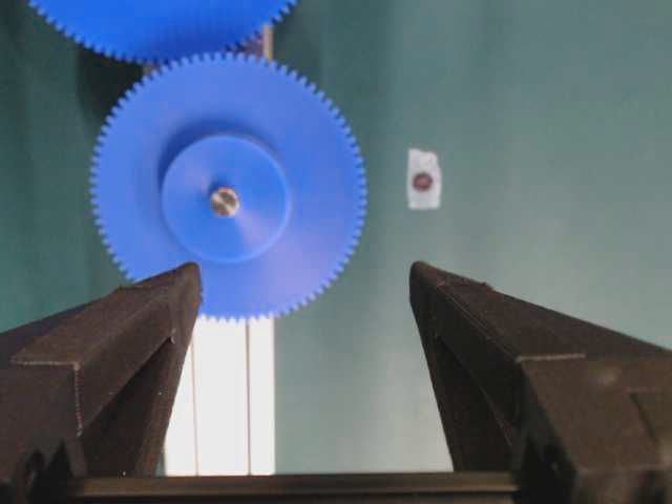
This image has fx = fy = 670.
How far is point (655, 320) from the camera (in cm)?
40.2
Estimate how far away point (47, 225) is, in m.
0.382
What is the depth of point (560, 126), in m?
0.372
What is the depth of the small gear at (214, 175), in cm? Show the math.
True span ≈ 12.7 cm
Edges: (106, 124), (356, 244)
Span in the image = √((356 − 106)² + (244 − 124)²) = 277 px
Depth = focal length × true span / span in the image = 670 × 12.7 / 277 = 30.7 cm
